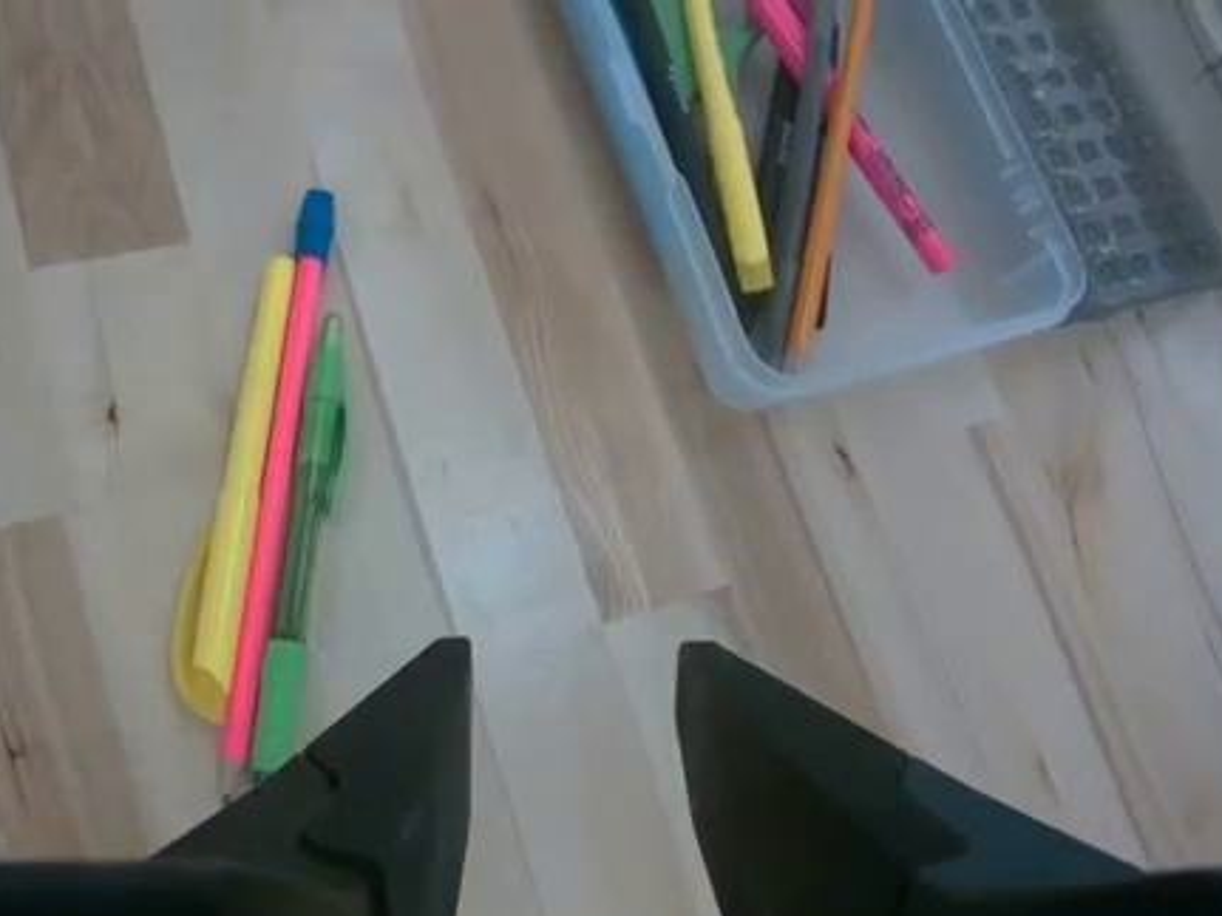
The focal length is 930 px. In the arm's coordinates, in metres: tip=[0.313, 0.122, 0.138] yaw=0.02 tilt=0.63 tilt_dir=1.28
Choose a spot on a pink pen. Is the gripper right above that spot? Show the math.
Pink pen: at (931, 245)
Spot straight below the gripper: (405, 707)
Gap right in the picture ≈ 0.178 m
Gap up in the picture ≈ 0.156 m
Picture right, in the arm's axes = (cos(yaw), sin(yaw)) = (cos(0.02), sin(0.02)) = (1.000, 0.020)
Picture up, in the arm's axes = (-sin(yaw), cos(yaw)) = (-0.020, 1.000)
Move = gap right * picture right + gap up * picture up = 0.178 * (1.000, 0.020) + 0.156 * (-0.020, 1.000) = (0.175, 0.160) m
Goal = tip + move = (0.313, 0.122) + (0.175, 0.160) = (0.488, 0.282) m
Distance to move = sqrt(0.175^2 + 0.160^2) = 0.237 m
Lined up (within 0.02 m)? 0.237 >= 0.02, so no
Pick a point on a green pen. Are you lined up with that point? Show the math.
Green pen: at (327, 406)
Spot straight below the gripper: (405, 707)
Gap right in the picture ≈ -0.025 m
Gap up in the picture ≈ 0.085 m
Picture right, in the arm's axes = (cos(yaw), sin(yaw)) = (cos(0.02), sin(0.02)) = (1.000, 0.020)
Picture up, in the arm's axes = (-sin(yaw), cos(yaw)) = (-0.020, 1.000)
Move = gap right * picture right + gap up * picture up = -0.025 * (1.000, 0.020) + 0.085 * (-0.020, 1.000) = (-0.027, 0.085) m
Goal = tip + move = (0.313, 0.122) + (-0.027, 0.085) = (0.286, 0.207) m
Distance to move = sqrt((-0.027)^2 + 0.085^2) = 0.089 m
Lined up (within 0.02 m)? 0.089 >= 0.02, so no
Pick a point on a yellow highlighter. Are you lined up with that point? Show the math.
Yellow highlighter: at (214, 594)
Spot straight below the gripper: (405, 707)
Gap right in the picture ≈ -0.053 m
Gap up in the picture ≈ 0.028 m
Picture right, in the arm's axes = (cos(yaw), sin(yaw)) = (cos(0.02), sin(0.02)) = (1.000, 0.020)
Picture up, in the arm's axes = (-sin(yaw), cos(yaw)) = (-0.020, 1.000)
Move = gap right * picture right + gap up * picture up = -0.053 * (1.000, 0.020) + 0.028 * (-0.020, 1.000) = (-0.054, 0.027) m
Goal = tip + move = (0.313, 0.122) + (-0.054, 0.027) = (0.259, 0.149) m
Distance to move = sqrt((-0.054)^2 + 0.027^2) = 0.060 m
Lined up (within 0.02 m)? 0.060 >= 0.02, so no
